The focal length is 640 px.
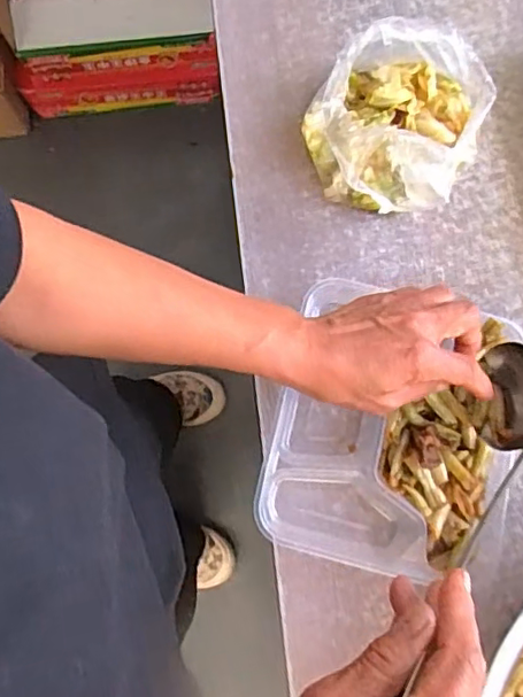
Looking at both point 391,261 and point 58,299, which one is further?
point 391,261

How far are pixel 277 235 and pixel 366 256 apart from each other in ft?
0.262

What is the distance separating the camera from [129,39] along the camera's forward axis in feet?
3.926

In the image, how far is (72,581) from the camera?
21.1 centimetres

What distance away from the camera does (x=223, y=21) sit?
2.008ft

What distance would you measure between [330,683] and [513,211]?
43.3 centimetres

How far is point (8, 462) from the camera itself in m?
0.207

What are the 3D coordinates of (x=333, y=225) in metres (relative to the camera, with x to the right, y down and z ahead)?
(0.065, -0.110, 0.563)

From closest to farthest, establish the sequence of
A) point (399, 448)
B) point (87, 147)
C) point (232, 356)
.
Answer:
point (232, 356), point (399, 448), point (87, 147)

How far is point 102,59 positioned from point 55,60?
0.299 ft

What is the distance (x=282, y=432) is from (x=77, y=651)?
12.37 inches

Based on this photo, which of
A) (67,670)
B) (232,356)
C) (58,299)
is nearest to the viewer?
(67,670)

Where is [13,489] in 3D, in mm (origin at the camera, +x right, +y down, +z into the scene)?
(-77, 43, 205)

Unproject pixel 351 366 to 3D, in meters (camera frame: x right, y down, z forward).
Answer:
(0.058, 0.011, 0.417)

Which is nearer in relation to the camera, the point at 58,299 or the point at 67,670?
the point at 67,670

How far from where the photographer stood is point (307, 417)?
0.533 metres

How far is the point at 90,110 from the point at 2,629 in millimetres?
1397

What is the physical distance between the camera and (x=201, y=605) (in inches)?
48.65

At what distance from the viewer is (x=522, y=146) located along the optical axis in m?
0.581

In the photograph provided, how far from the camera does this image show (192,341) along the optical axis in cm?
38.9

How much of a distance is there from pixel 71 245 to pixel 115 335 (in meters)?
0.058

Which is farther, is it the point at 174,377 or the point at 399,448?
the point at 174,377

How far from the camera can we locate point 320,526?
52.2 cm
